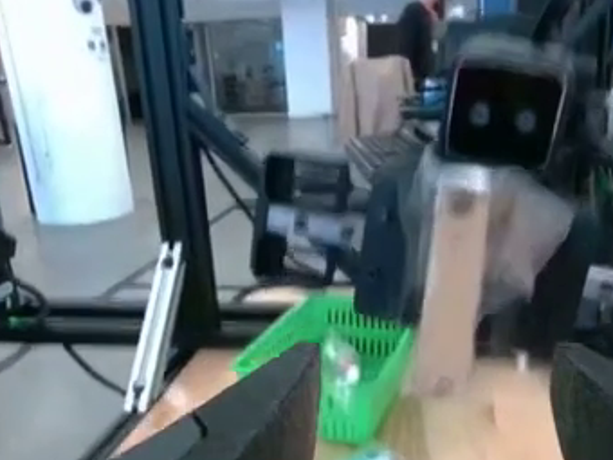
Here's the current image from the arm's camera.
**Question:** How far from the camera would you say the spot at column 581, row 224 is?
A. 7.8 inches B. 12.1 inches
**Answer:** A. 7.8 inches

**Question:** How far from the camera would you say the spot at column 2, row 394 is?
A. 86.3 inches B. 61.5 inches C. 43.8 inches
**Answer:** A. 86.3 inches

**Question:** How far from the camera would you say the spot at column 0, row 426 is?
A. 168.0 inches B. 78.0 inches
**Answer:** B. 78.0 inches

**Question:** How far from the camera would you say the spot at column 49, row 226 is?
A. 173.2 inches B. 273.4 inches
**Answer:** A. 173.2 inches

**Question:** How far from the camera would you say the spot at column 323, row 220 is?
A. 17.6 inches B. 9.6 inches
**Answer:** B. 9.6 inches

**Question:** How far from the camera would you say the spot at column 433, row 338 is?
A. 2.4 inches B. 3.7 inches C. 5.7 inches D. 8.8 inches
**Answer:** C. 5.7 inches

